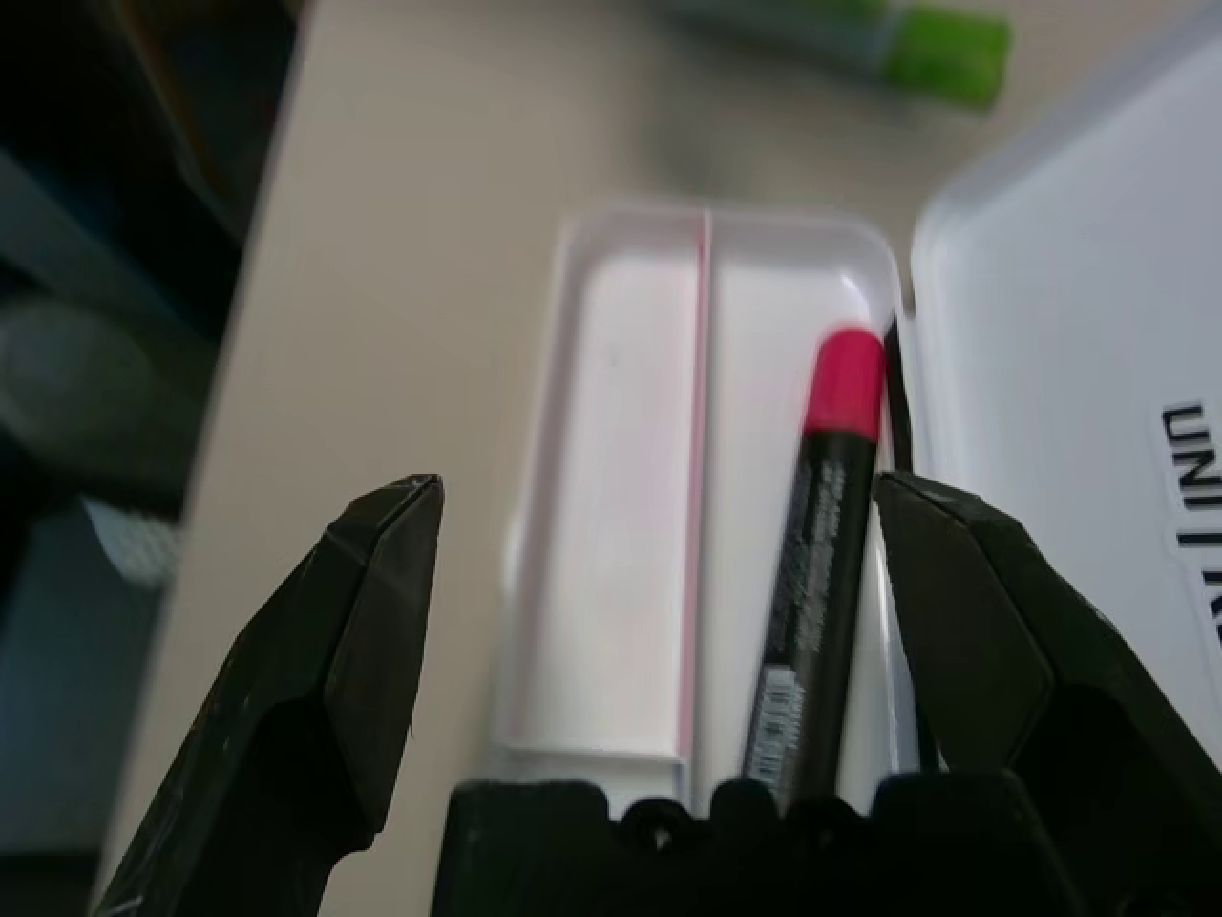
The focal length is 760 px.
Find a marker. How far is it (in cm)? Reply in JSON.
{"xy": [812, 537], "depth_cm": 15.7}
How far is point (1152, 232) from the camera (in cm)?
14.2
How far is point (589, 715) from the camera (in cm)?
15.5
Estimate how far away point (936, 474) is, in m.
0.165
